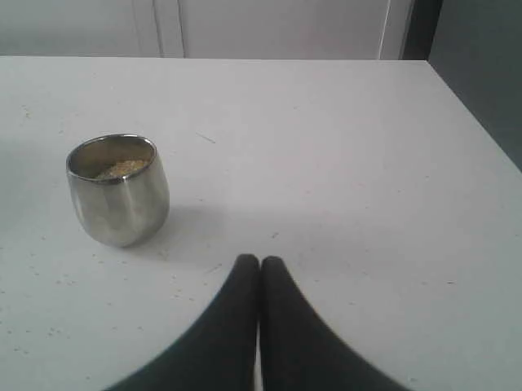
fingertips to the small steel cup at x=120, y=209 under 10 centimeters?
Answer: no
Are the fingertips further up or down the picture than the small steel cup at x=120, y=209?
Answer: down
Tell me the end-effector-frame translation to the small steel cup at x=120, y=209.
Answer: 10.3 centimeters left, 5.7 centimeters down, 17.8 centimeters forward
